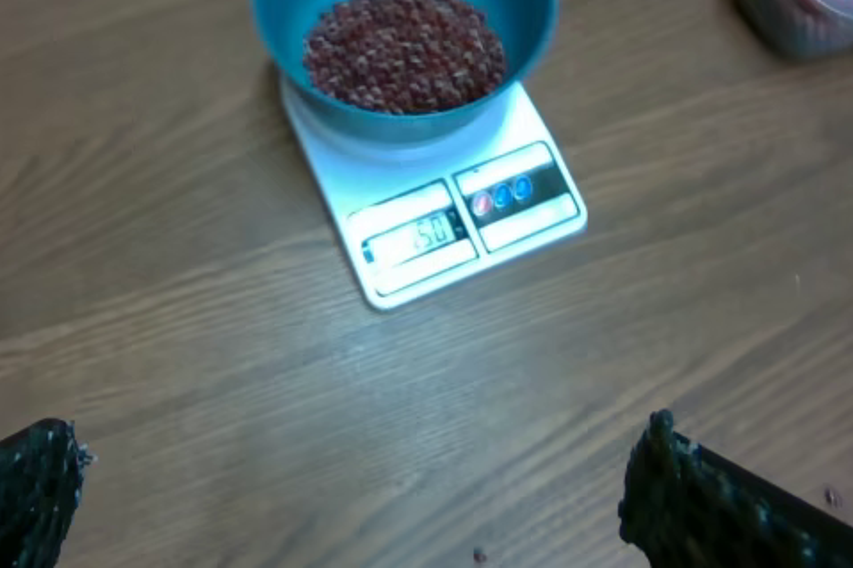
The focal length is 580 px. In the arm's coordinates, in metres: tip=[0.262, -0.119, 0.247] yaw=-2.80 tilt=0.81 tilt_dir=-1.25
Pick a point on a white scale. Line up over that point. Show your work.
White scale: pixel (449, 203)
Going straight down, the gripper lands at: (345, 458)
Gap right in the picture ≈ 0.063 m
Gap up in the picture ≈ 0.153 m
Picture right, in the arm's axes = (cos(yaw), sin(yaw)) = (cos(-2.80), sin(-2.80)) = (-0.942, -0.335)
Picture up, in the arm's axes = (-sin(yaw), cos(yaw)) = (0.335, -0.942)
Move = gap right * picture right + gap up * picture up = 0.063 * (-0.942, -0.335) + 0.153 * (0.335, -0.942) = (-0.008, -0.165) m
Target = tip + move = (0.262, -0.119) + (-0.008, -0.165) = (0.254, -0.284) m
Length of the move = sqrt((-0.008)^2 + (-0.165)^2) = 0.165 m
Already lined up (within 0.02 m)? 0.165 >= 0.02, so no
